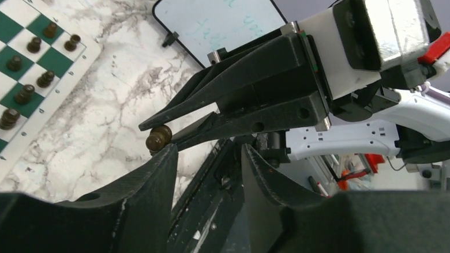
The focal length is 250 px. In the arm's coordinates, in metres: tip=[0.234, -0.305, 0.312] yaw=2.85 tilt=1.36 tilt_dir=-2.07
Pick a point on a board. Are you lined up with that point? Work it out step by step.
Board: at (14, 17)
Where the gripper would land if it went straight down: (64, 191)
Offset right in the image: about -0.116 m
Offset up in the image: about 0.226 m
Image right, in the arm's axes = (cos(yaw), sin(yaw)) = (cos(2.85), sin(2.85)) = (-0.958, 0.287)
Image up, in the arm's axes = (-sin(yaw), cos(yaw)) = (-0.287, -0.958)
Move = offset right * image right + offset up * image up = -0.116 * (-0.958, 0.287) + 0.226 * (-0.287, -0.958) = (0.046, -0.250) m
Goal = tip + move = (0.234, -0.305) + (0.046, -0.250) = (0.280, -0.555) m
Length of the move = sqrt(0.046^2 + (-0.250)^2) = 0.254 m
Lined up (within 0.02 m)? 0.254 >= 0.02, so no
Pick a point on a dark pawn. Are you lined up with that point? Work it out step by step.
Dark pawn: at (10, 116)
Where the gripper would land if it went straight down: (64, 191)
Offset right in the image: about -0.084 m
Offset up in the image: about 0.071 m
Image right, in the arm's axes = (cos(yaw), sin(yaw)) = (cos(2.85), sin(2.85)) = (-0.958, 0.287)
Image up, in the arm's axes = (-sin(yaw), cos(yaw)) = (-0.287, -0.958)
Move = offset right * image right + offset up * image up = -0.084 * (-0.958, 0.287) + 0.071 * (-0.287, -0.958) = (0.060, -0.092) m
Goal = tip + move = (0.234, -0.305) + (0.060, -0.092) = (0.294, -0.397) m
Length of the move = sqrt(0.060^2 + (-0.092)^2) = 0.110 m
Lined up (within 0.02 m)? 0.110 >= 0.02, so no
